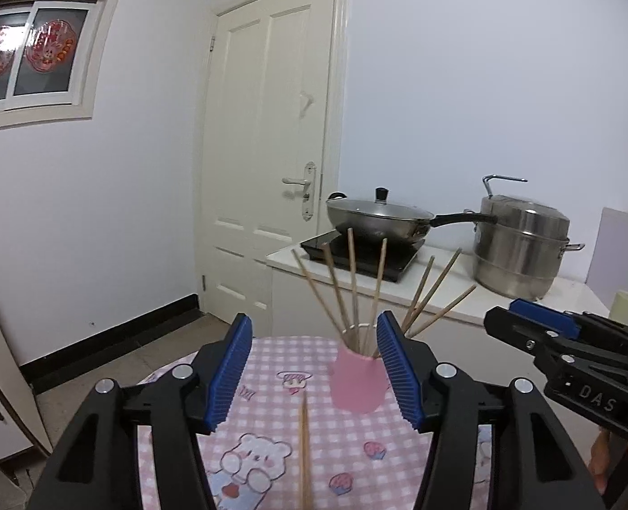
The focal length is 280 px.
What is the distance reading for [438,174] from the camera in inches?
35.24

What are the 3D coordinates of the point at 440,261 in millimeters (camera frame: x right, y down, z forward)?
(398, 21, 815)

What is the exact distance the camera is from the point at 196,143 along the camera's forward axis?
1.496m

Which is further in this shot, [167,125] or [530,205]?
[167,125]

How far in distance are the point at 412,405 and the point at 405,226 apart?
2.079ft

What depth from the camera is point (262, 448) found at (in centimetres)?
27.6

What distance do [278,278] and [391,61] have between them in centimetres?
90.4

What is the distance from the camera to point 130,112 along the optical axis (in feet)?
3.629

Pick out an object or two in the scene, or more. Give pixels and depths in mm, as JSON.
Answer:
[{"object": "pink cup", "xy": [358, 386], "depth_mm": 328}, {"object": "white door", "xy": [268, 149], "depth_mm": 1245}, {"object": "round table", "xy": [263, 397], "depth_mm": 362}]

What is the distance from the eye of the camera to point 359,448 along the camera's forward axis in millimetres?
284

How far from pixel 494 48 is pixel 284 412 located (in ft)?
4.028

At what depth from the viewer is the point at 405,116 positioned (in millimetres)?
898

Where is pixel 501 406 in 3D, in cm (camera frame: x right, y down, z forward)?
(5.7, 4.7, 6.2)

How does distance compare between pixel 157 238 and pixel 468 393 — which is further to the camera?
pixel 157 238

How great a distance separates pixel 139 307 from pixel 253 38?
1681mm

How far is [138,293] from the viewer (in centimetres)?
142.9

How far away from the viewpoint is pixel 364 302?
0.612m
